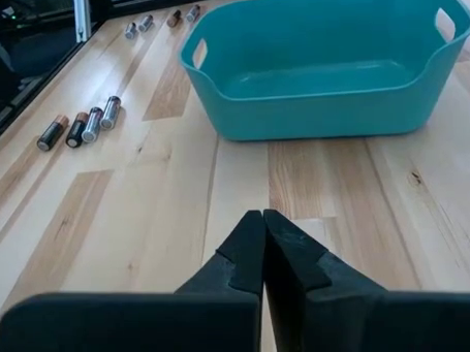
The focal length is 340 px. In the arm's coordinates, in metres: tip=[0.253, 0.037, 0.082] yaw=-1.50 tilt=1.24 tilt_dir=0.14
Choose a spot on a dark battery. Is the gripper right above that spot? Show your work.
Dark battery: pixel (74, 140)
Spot straight below the gripper: (287, 345)
Error right in the picture: about -0.189 m
Error up in the picture: about 0.210 m
Picture right, in the arm's axes = (cos(yaw), sin(yaw)) = (cos(-1.50), sin(-1.50)) = (0.071, -0.997)
Picture up, in the arm's axes = (-sin(yaw), cos(yaw)) = (0.997, 0.071)
Move = error right * picture right + error up * picture up = -0.189 * (0.071, -0.997) + 0.210 * (0.997, 0.071) = (0.196, 0.203) m
Goal = tip + move = (0.253, 0.037) + (0.196, 0.203) = (0.449, 0.240) m
Distance to move = sqrt(0.196^2 + 0.203^2) = 0.282 m
Lined up (within 0.02 m)? 0.282 >= 0.02, so no
